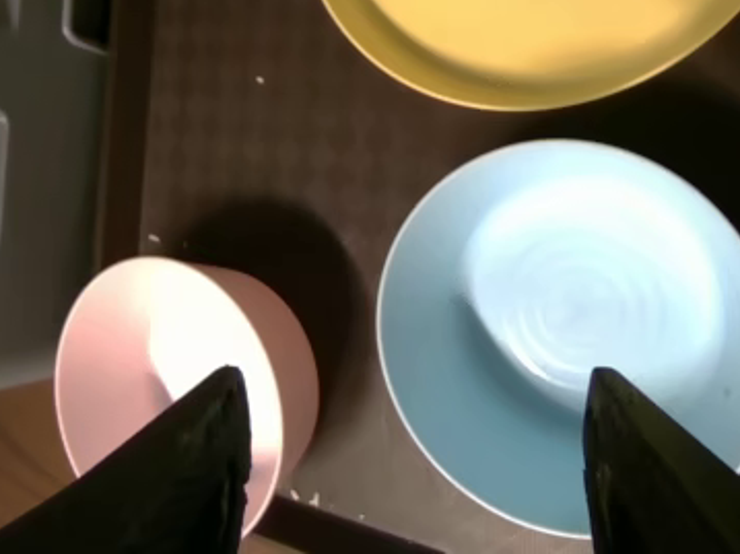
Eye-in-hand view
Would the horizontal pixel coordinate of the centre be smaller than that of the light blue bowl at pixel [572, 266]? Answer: Yes.
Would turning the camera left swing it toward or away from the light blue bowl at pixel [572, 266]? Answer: Away from.
